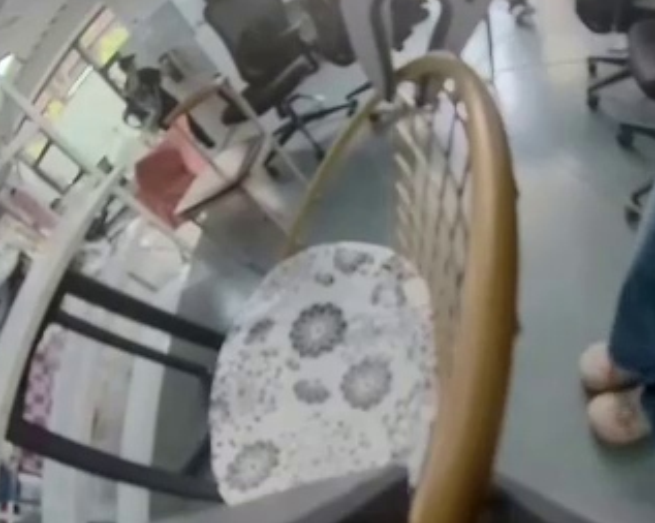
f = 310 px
### What distance is point (375, 187) from the camera at (m)?
about 1.40 meters

### Depth of point (184, 344) from the viewer (m)?
about 1.53 meters

### How far away from the viewer does point (257, 85) sit (m)?
about 1.81 meters

### Checking: how far is point (269, 414) from my camera right now (m)?
about 0.42 meters

### Estimate how far from the lens point (362, 94) is. Answer in m.
about 2.00 meters

